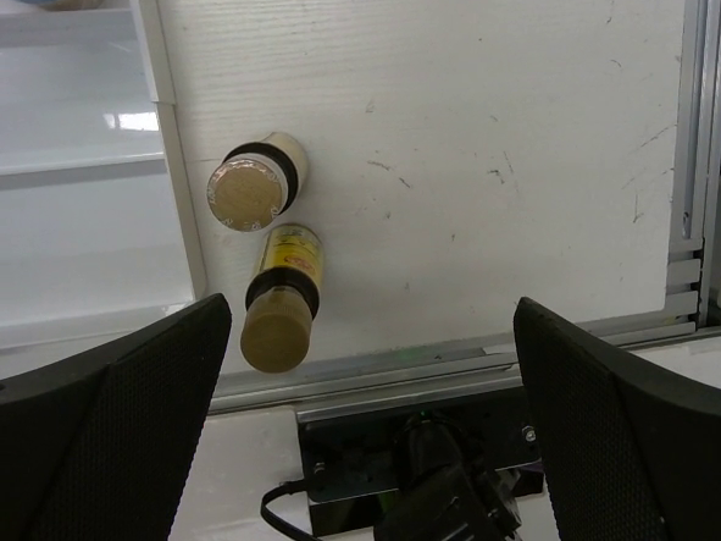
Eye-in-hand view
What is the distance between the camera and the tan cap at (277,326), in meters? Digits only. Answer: 0.194
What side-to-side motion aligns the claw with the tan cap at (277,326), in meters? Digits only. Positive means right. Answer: -0.040
